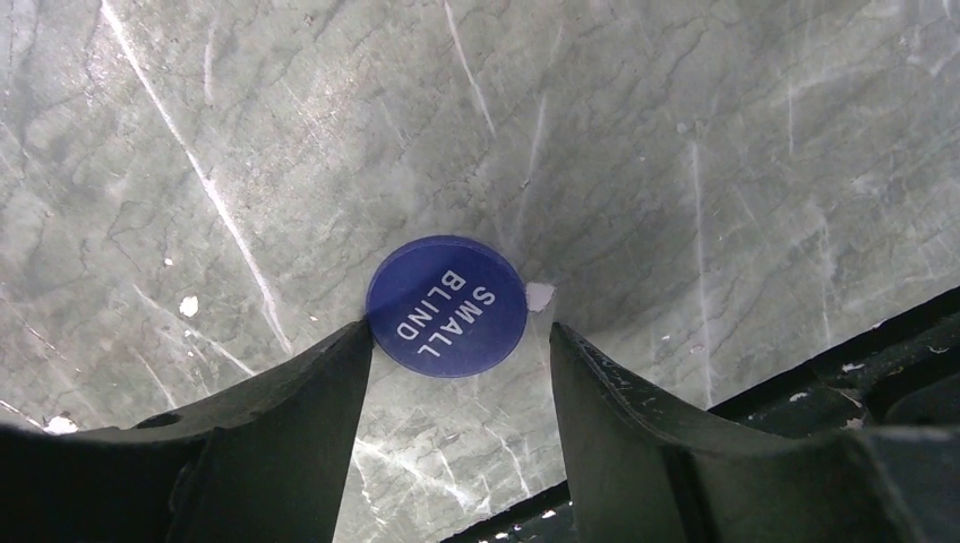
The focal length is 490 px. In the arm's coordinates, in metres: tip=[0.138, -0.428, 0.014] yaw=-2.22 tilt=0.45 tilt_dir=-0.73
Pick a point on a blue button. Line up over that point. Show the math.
Blue button: at (445, 294)
Going straight down, the gripper lands at: (458, 331)
Error right in the picture ≈ -0.004 m
Error up in the picture ≈ 0.015 m
Picture right, in the arm's axes = (cos(yaw), sin(yaw)) = (cos(-2.22), sin(-2.22)) = (-0.605, -0.797)
Picture up, in the arm's axes = (-sin(yaw), cos(yaw)) = (0.797, -0.605)
Move = error right × picture right + error up × picture up = -0.004 × (-0.605, -0.797) + 0.015 × (0.797, -0.605) = (0.014, -0.006) m
New position = tip + move = (0.138, -0.428) + (0.014, -0.006) = (0.152, -0.434) m
Length of the move = √(0.014² + (-0.006)²) = 0.015 m
Lined up already (within 0.02 m)? 0.015 < 0.02, so yes
